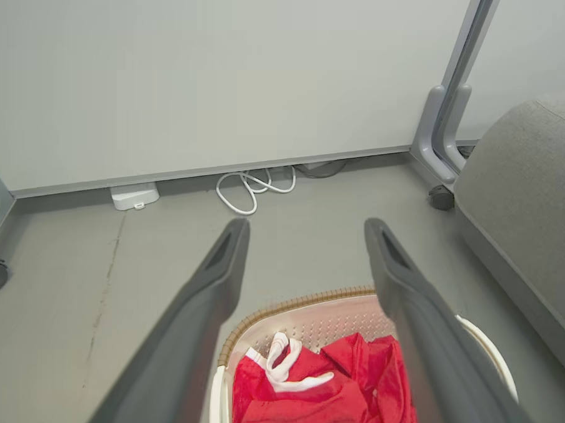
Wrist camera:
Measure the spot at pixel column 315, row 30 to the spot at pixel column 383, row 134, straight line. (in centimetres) 31 cm
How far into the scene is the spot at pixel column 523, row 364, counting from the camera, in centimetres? 45 cm
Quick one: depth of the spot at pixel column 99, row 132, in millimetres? 591 mm
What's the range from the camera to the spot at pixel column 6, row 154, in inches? 23 in
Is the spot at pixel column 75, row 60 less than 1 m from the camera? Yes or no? yes
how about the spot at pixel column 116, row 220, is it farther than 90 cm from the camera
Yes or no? no
